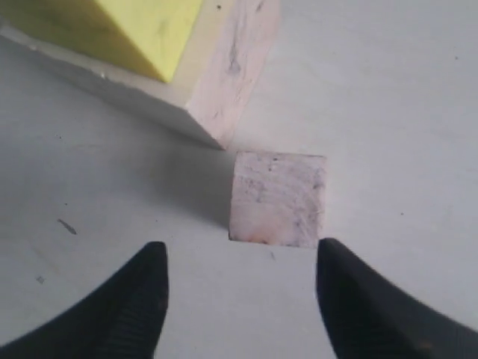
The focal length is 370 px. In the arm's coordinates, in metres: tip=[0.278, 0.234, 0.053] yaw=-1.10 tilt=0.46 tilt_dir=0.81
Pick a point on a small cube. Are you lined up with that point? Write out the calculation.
Small cube: pixel (278, 199)
Spot straight below the gripper: (252, 251)
Offset right in the picture ≈ 0.010 m
Offset up in the picture ≈ 0.022 m
Picture right, in the arm's axes = (cos(yaw), sin(yaw)) = (cos(-1.10), sin(-1.10)) = (0.454, -0.891)
Picture up, in the arm's axes = (-sin(yaw), cos(yaw)) = (0.891, 0.454)
Move = offset right · picture right + offset up · picture up = 0.010 · (0.454, -0.891) + 0.022 · (0.891, 0.454) = (0.024, 0.001) m
Goal = tip + move = (0.278, 0.234) + (0.024, 0.001) = (0.302, 0.235) m
Length of the move = √(0.024² + 0.001²) = 0.024 m
Lined up (within 0.02 m)? 0.024 ≥ 0.02, so no
